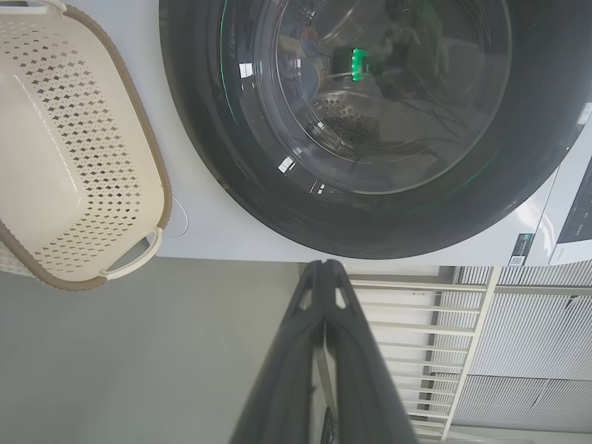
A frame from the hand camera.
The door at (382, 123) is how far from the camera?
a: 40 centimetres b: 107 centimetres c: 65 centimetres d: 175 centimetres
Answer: a
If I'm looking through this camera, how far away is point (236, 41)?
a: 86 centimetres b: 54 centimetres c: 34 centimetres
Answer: c
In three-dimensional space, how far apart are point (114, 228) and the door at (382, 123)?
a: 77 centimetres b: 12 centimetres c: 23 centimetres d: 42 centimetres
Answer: d
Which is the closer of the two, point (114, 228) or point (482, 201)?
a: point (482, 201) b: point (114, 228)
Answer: a
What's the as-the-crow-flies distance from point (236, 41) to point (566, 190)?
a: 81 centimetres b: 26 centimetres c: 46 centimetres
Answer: c
